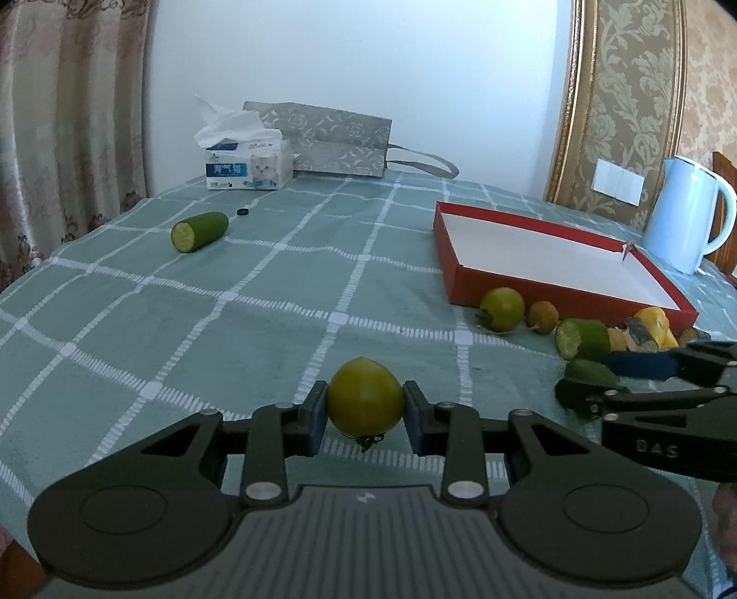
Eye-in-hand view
The segment joining the grey bag at (332, 141) and the tissue box at (249, 166) has a length of 0.180 m.
To grasp the round green fruit, the gripper must open about 0.032 m.
Between the grey bag and the round green fruit, the greater distance from the camera belongs to the grey bag.
